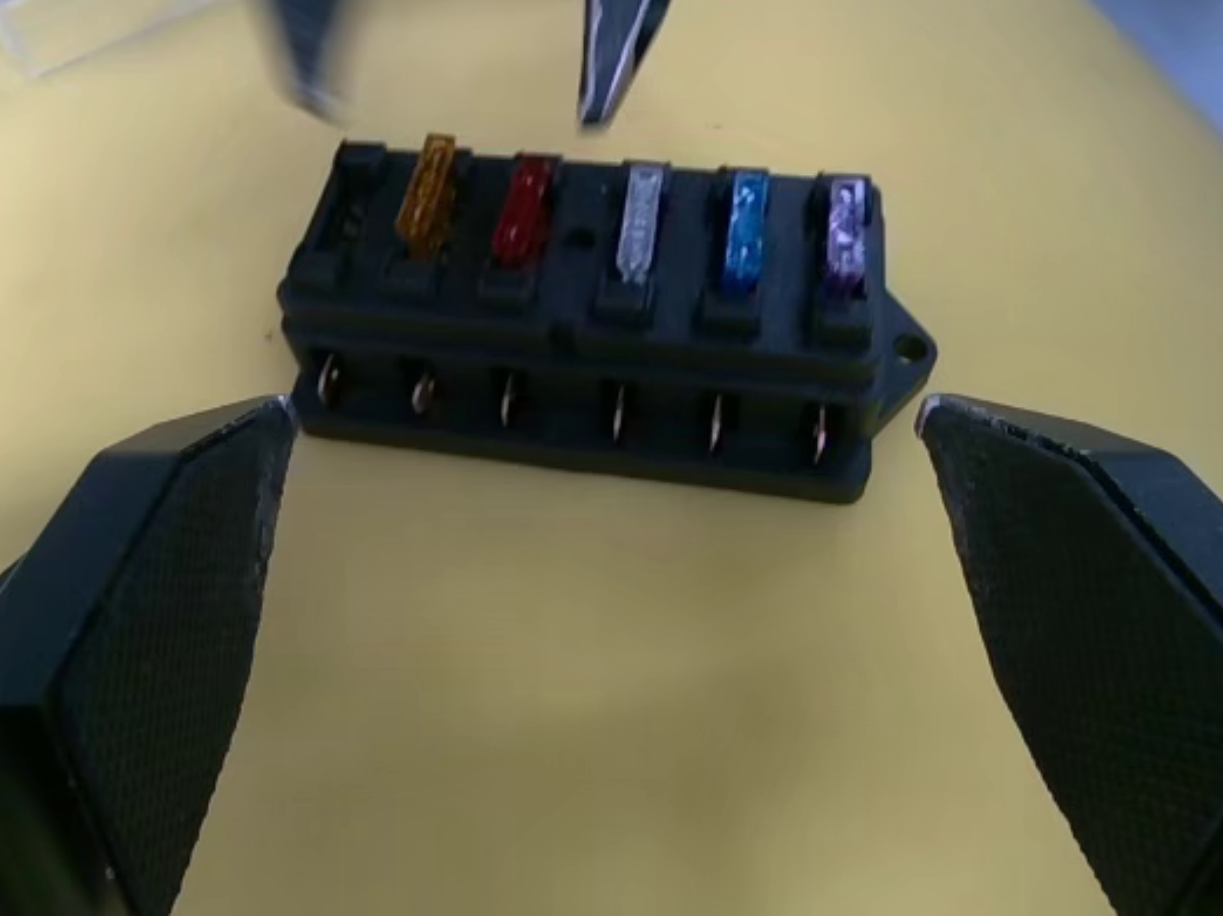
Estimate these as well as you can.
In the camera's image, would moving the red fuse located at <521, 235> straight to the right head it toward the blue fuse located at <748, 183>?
yes
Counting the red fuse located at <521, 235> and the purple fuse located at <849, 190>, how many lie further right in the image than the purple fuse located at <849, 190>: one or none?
none
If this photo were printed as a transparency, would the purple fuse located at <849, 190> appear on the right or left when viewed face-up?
right
